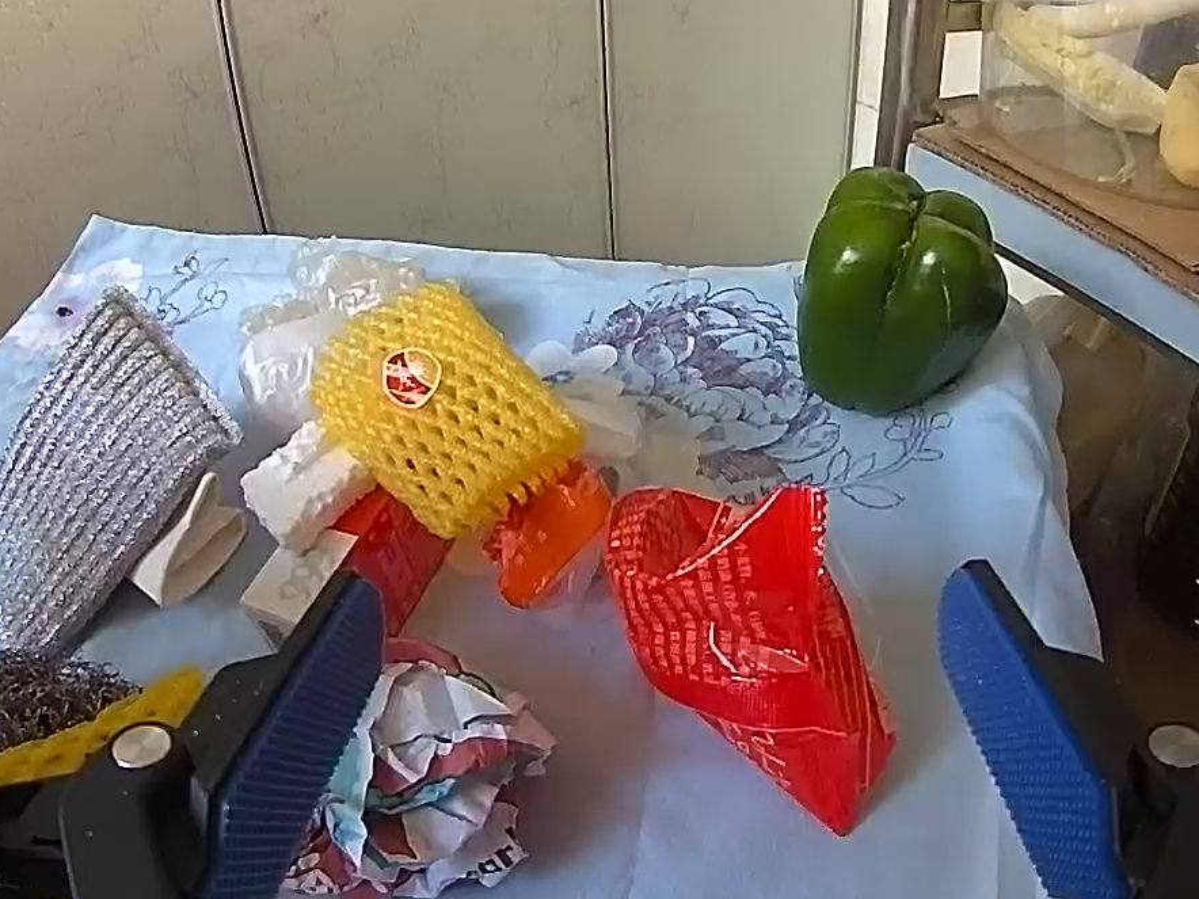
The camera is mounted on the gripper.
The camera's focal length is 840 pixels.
Hey, quick question: would the green pepper be narrow enough for the gripper if the fingers open to 40 mm? -> Nope
The green pepper is fixed. To meet it, should the red wrapper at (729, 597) go farther from the camera or closer to the camera? Reply with one of those two words. -> Farther
